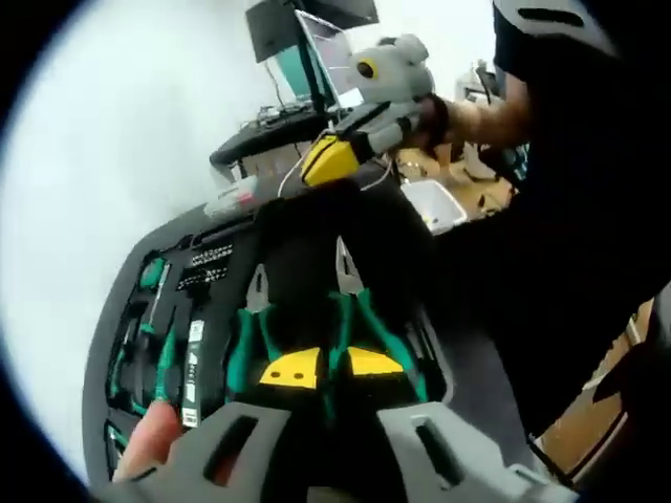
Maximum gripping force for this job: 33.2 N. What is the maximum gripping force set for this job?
33.2 N
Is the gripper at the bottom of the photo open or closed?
The gripper is open, with a gap between its two yellow-tipped jaws.
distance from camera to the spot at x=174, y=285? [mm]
Looks like 221 millimetres.
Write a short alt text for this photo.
Wrist-camera view of a gripper over a black tool case holding pliers and other hand tools, with a person holding another gripper nearby.
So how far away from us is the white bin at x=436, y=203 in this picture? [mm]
Approximately 1264 millimetres.
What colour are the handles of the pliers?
Green
